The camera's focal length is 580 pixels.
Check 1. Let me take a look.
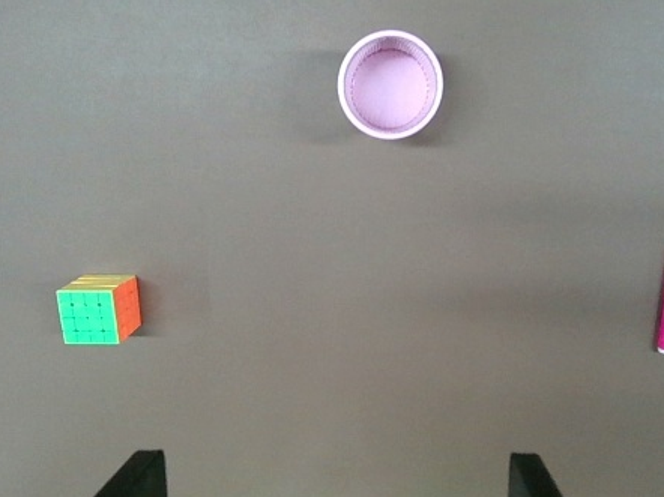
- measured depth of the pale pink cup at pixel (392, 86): 0.579 m
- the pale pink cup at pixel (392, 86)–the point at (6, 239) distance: 0.454 m
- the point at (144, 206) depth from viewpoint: 0.644 m
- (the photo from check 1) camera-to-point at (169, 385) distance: 0.692 m
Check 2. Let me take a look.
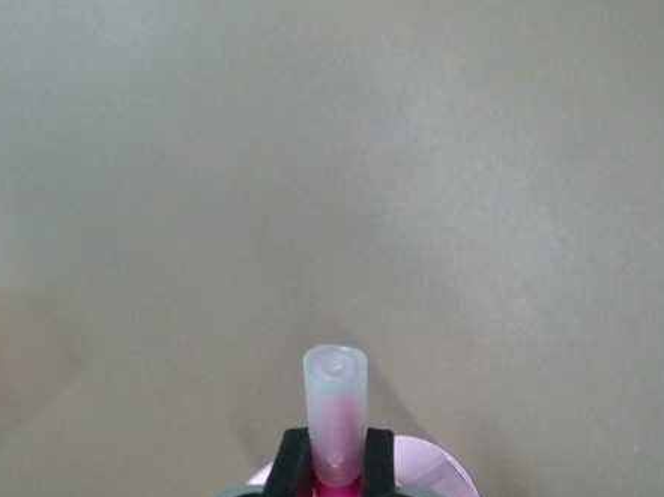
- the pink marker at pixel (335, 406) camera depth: 0.138 m
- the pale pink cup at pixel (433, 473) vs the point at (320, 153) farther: the point at (320, 153)
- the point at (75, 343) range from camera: 0.395 m
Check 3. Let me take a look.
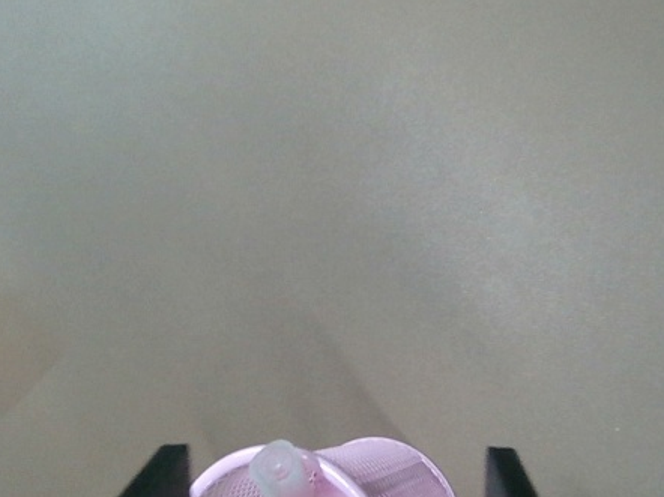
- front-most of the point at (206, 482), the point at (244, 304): the point at (206, 482)
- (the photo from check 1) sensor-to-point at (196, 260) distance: 0.653 m
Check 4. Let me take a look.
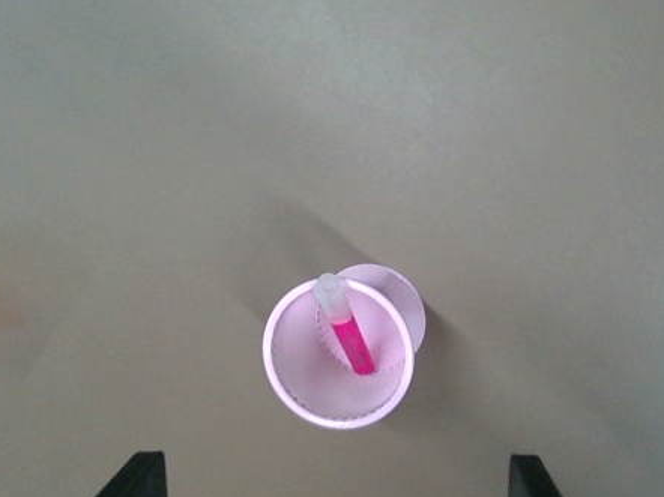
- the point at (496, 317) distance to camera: 0.399 m
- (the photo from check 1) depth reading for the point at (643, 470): 0.663 m
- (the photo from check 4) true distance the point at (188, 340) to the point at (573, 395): 0.293 m
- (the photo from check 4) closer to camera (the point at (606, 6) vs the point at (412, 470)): the point at (606, 6)
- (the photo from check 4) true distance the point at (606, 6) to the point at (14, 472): 0.602 m
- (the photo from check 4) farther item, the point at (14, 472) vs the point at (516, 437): the point at (14, 472)
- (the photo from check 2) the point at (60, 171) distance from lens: 0.432 m
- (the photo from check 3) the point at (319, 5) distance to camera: 0.349 m
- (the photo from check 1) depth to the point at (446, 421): 0.671 m
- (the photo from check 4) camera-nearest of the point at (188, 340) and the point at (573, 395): the point at (573, 395)
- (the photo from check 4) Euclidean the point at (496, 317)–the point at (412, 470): 0.134 m
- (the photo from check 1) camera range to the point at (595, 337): 0.631 m
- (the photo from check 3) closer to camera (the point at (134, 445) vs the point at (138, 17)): the point at (134, 445)
